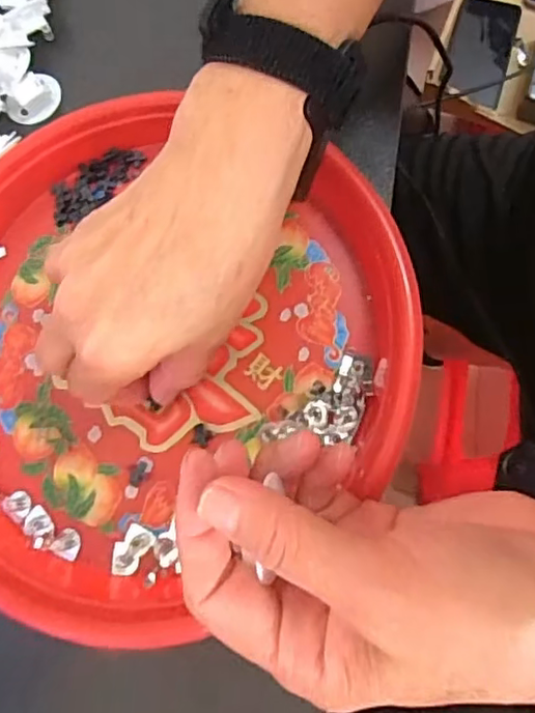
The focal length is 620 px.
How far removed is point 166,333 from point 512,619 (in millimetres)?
135

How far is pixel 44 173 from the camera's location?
1.053ft

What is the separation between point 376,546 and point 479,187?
351 millimetres

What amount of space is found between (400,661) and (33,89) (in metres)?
0.319

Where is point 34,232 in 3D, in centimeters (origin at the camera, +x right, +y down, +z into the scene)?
(-12.7, -7.0, 33.4)

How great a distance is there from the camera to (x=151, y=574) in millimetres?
300

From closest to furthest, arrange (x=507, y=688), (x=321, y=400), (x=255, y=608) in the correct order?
(x=507, y=688)
(x=255, y=608)
(x=321, y=400)

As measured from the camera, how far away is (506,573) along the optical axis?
0.637 ft

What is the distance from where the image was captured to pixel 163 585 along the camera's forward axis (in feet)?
0.974

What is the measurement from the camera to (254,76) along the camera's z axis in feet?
0.663

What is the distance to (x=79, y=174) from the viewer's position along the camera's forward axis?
32.9 centimetres

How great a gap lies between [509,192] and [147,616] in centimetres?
36.8

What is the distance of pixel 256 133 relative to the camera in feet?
0.663

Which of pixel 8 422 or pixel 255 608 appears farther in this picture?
pixel 8 422

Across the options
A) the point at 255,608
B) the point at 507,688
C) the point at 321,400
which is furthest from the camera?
the point at 321,400

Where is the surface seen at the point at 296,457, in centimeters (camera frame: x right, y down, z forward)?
(1.0, 3.1, 23.5)

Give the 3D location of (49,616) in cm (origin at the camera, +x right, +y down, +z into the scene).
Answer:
(-8.7, 9.7, 28.6)

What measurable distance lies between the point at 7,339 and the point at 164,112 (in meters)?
0.141

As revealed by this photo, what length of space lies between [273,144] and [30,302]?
18.0 centimetres

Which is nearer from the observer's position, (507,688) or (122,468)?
(507,688)

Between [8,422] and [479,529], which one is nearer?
[479,529]

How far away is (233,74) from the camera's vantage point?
0.671ft

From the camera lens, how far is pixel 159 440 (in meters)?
0.310
